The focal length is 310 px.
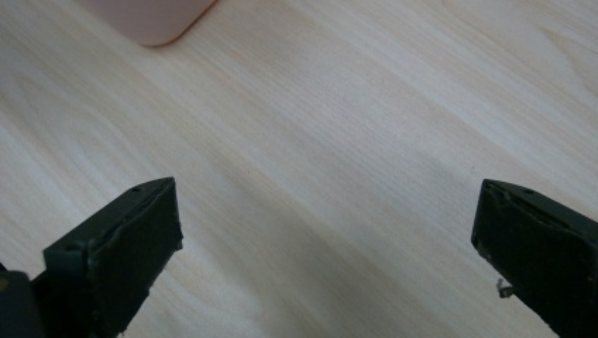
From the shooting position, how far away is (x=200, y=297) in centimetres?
13.2

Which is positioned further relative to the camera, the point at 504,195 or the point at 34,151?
the point at 34,151

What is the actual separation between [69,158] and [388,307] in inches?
6.46

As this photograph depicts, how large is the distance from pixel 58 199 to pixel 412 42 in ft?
0.626

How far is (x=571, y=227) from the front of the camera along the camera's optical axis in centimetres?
6.4

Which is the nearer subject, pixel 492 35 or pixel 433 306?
pixel 433 306

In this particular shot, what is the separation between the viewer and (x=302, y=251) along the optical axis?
135 millimetres

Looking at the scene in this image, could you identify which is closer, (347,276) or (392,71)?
(347,276)

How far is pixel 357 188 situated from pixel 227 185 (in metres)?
0.060

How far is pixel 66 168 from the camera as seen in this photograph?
147 mm

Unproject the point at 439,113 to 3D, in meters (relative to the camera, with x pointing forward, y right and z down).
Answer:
(0.148, 0.069, -0.027)

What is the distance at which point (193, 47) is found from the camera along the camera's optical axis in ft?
0.529

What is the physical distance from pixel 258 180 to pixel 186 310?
6.4 centimetres

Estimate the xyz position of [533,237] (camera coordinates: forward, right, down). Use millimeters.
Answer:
(71, 55, 16)

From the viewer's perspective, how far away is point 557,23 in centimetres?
15.7

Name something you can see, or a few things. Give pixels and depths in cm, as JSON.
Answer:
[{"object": "counter", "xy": [339, 141], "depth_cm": 14.6}]

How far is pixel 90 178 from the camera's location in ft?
0.478

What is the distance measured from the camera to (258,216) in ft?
0.456
